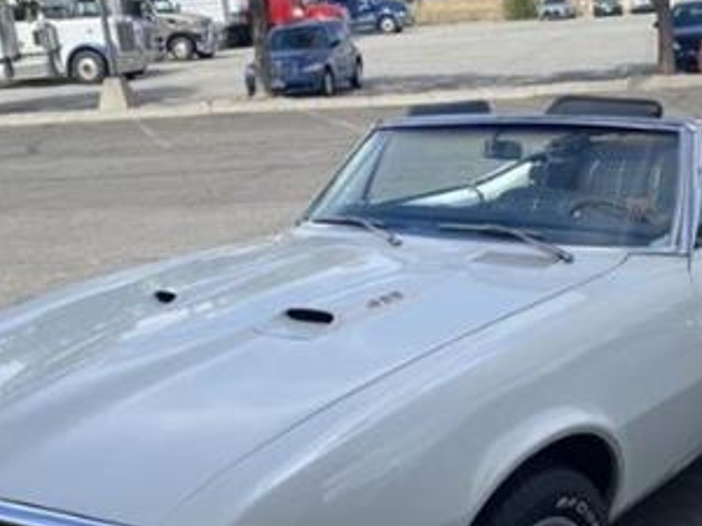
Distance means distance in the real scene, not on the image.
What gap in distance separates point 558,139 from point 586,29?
39394mm

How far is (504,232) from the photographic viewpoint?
3.57 metres

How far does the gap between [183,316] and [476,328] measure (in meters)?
0.90

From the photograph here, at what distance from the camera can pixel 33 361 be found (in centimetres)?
301

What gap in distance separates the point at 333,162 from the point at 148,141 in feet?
15.5

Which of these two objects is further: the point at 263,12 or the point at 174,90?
the point at 174,90

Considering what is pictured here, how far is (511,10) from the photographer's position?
197 ft

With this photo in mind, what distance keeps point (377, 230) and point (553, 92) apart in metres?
16.0

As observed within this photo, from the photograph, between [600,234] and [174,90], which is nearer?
[600,234]

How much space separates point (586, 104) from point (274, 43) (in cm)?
1873

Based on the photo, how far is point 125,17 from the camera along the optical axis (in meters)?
29.6

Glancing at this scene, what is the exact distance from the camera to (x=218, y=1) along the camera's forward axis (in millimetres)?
40747

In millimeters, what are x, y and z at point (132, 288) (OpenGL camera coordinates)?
(-701, -89, -3675)

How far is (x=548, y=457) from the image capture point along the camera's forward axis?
2724mm

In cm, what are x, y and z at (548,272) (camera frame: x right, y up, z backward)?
(58, -3, -316)

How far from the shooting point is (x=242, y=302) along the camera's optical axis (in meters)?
3.23

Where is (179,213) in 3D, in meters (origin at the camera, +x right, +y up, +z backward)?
(-1.61, 0.46, -10.80)

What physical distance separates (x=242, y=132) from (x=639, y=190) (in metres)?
13.9

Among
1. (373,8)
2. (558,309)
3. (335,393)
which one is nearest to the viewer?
(335,393)

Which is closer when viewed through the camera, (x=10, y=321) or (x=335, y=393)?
(x=335, y=393)

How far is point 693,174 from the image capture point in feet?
11.6

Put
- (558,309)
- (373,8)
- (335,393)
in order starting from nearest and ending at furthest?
(335,393), (558,309), (373,8)

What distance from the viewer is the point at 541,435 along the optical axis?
2565 mm
